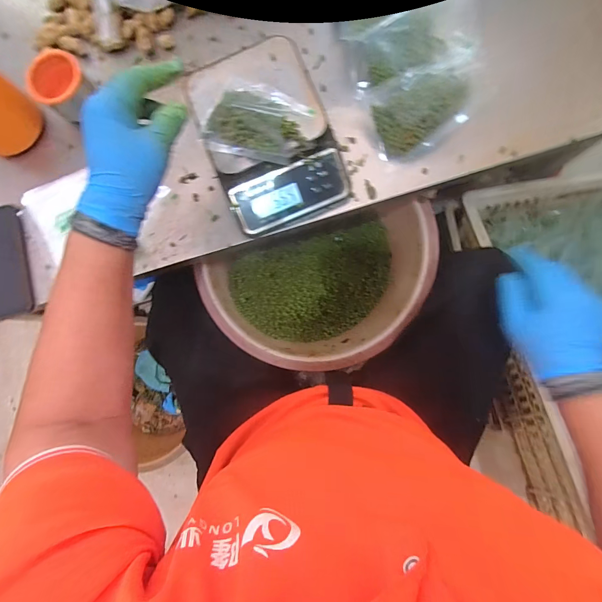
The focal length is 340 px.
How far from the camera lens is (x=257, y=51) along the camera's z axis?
0.416m

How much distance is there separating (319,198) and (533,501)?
57.1cm

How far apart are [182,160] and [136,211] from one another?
0.201 m

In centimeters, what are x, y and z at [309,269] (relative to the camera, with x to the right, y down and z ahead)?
(1.4, -5.3, 56.4)

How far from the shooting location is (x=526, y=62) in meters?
0.548

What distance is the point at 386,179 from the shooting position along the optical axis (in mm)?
432

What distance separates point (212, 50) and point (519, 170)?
22.83 inches

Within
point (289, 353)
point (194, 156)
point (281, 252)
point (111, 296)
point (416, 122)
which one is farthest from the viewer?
point (281, 252)

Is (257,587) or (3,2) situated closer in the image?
(257,587)

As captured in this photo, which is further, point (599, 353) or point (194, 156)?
point (194, 156)

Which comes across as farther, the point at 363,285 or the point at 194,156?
the point at 363,285

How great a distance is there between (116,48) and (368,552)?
2.154 feet

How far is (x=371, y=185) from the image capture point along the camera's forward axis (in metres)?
0.434

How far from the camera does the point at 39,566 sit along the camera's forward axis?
17.4cm

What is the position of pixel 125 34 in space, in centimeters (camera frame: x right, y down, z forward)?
(-25.0, -37.9, 47.7)

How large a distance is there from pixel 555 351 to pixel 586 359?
0.023m

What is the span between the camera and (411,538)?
0.651 ft

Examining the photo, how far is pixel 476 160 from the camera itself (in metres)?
0.430

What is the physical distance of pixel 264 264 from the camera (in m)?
0.568

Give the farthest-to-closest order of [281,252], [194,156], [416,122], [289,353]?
[281,252] → [289,353] → [194,156] → [416,122]

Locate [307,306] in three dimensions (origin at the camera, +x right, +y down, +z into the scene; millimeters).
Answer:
(11, 10, 560)

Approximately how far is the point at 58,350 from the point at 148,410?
70.0 cm

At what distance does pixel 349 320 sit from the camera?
623mm
